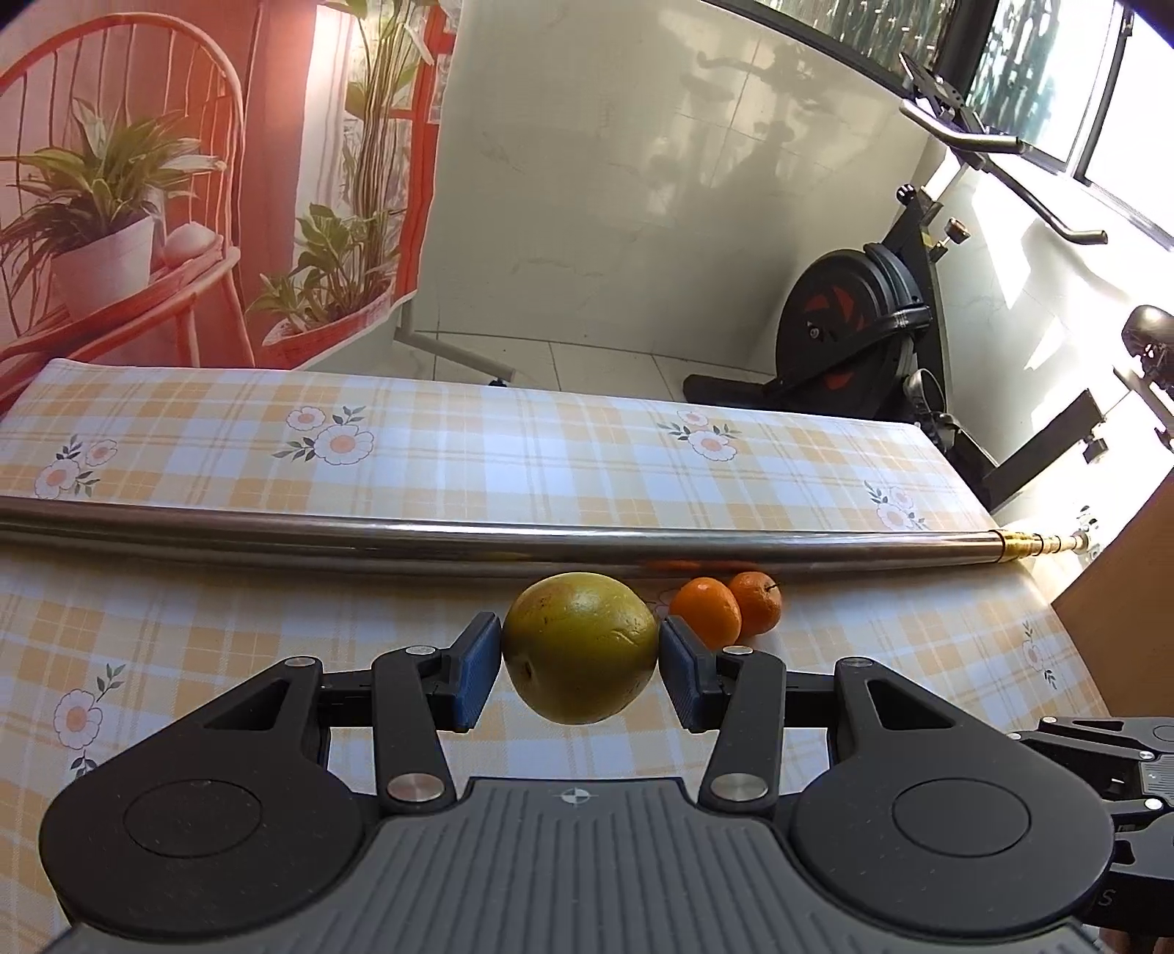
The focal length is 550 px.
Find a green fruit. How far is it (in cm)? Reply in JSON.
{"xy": [580, 646], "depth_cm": 12.9}
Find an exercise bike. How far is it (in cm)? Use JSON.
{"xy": [866, 323], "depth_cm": 105.4}
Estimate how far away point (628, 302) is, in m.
1.402
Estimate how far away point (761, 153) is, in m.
1.144
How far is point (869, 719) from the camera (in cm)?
7.1
